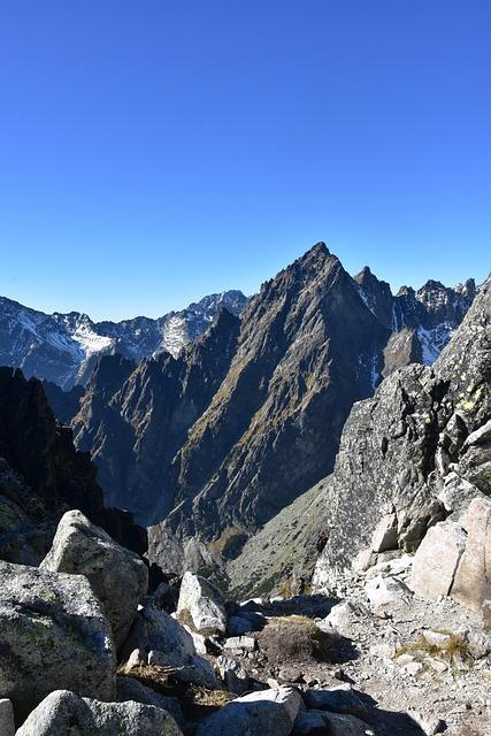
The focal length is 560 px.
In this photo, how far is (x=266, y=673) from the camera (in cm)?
1975

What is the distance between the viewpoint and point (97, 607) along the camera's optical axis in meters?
11.5

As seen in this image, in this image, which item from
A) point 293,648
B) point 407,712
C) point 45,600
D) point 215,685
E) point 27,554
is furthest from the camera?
point 27,554

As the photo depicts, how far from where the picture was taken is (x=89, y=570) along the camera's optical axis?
48.8 ft

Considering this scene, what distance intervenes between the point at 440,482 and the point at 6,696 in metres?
29.9

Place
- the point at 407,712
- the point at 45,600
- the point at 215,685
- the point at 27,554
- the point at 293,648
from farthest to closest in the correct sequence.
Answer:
1. the point at 27,554
2. the point at 293,648
3. the point at 407,712
4. the point at 215,685
5. the point at 45,600

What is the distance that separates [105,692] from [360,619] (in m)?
16.8

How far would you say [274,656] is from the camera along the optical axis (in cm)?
2095

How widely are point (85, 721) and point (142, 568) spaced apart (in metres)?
7.66

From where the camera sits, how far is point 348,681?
63.9 ft

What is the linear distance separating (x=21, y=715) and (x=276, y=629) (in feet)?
48.0

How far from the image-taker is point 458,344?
4038cm

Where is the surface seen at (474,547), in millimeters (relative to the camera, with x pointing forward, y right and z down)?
(22469, 9164, 7207)

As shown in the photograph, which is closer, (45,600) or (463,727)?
(45,600)

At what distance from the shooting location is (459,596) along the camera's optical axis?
75.8 feet

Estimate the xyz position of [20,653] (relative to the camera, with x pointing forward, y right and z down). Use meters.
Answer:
(9.71, -3.90, 4.95)

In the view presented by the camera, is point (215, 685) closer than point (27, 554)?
Yes

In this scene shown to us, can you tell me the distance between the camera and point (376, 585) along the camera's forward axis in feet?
89.6

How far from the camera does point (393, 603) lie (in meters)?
24.7

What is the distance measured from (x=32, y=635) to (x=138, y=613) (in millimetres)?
6953

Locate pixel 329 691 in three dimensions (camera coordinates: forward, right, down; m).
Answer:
(16.02, 2.40, 9.24)

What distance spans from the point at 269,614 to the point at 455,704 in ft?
40.2

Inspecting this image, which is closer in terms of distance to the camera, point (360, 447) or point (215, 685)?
point (215, 685)
